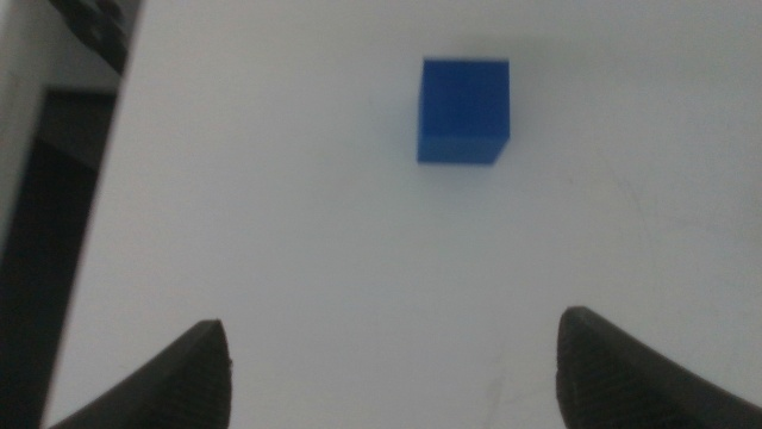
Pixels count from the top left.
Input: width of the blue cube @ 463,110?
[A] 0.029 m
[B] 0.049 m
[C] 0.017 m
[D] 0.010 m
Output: B
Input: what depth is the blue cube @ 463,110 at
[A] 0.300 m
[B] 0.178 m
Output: A
